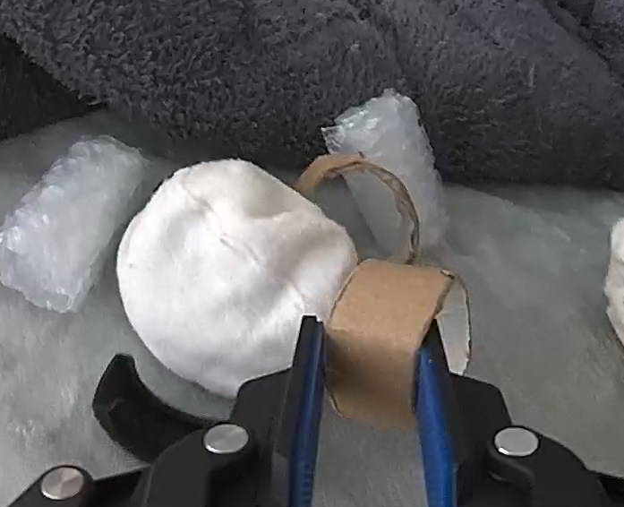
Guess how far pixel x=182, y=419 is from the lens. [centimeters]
Pixel x=182, y=419 sits about 15.2 cm away.
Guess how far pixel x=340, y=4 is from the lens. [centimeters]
Pixel x=340, y=4 sits about 22.8 cm away.
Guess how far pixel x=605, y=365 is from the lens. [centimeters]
Pixel x=605, y=365 sits about 19.8 cm away.
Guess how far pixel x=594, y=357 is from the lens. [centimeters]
Pixel x=594, y=357 sits about 20.0 cm away.
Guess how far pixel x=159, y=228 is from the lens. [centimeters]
Pixel x=159, y=228 sits about 15.2 cm away.
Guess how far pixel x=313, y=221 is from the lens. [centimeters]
Pixel x=313, y=221 sits about 15.0 cm away.
